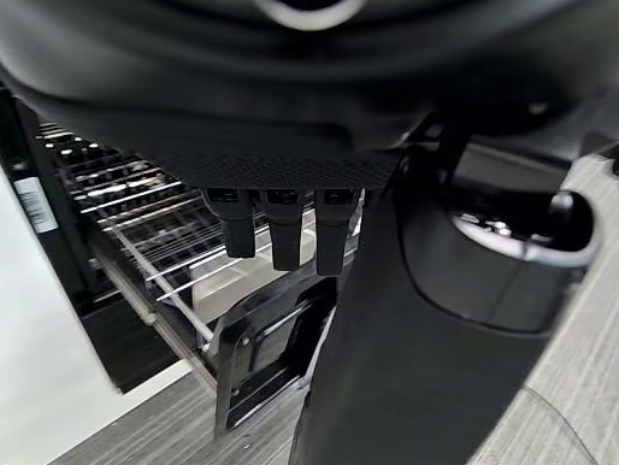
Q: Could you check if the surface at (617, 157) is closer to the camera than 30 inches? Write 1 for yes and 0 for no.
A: 1
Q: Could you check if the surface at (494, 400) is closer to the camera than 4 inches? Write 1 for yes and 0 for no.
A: 1
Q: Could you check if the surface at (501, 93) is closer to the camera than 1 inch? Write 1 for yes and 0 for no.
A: 0
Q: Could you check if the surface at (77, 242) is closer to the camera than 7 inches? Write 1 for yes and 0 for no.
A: 0
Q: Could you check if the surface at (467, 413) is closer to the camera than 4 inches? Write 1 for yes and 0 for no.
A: 1
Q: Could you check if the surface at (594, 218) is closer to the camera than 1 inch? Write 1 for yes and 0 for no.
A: 0
